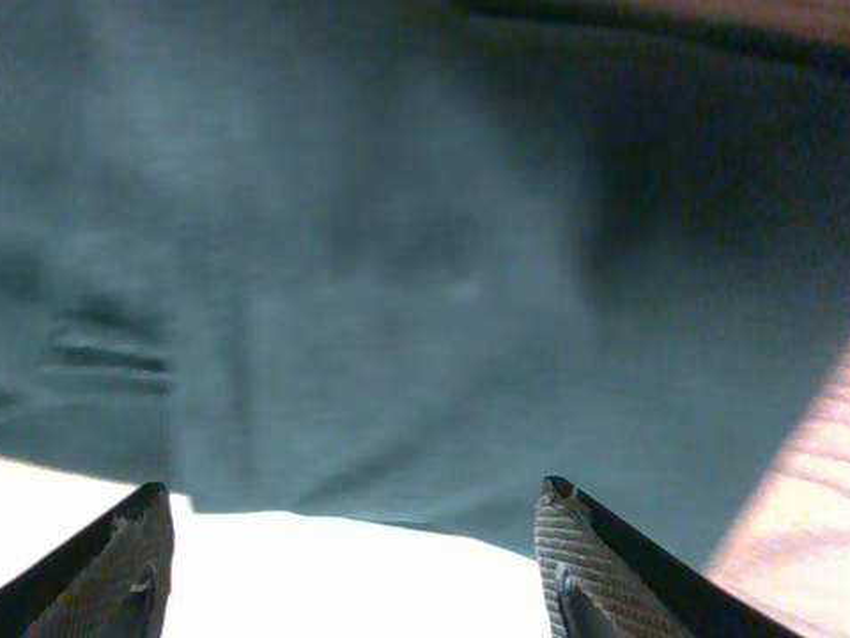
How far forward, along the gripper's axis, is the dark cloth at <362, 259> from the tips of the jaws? 3.1 inches
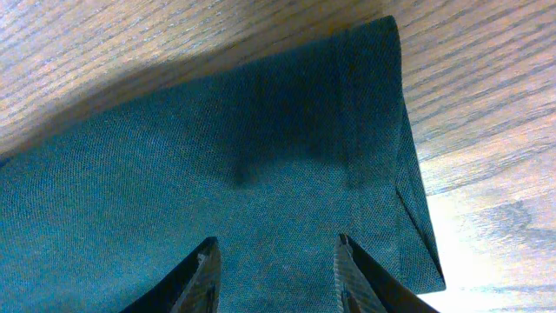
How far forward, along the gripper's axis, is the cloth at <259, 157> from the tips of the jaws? 1.6 inches
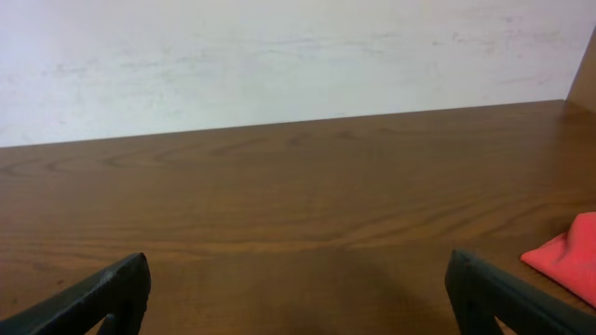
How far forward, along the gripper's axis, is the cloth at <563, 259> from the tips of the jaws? 5.3 inches
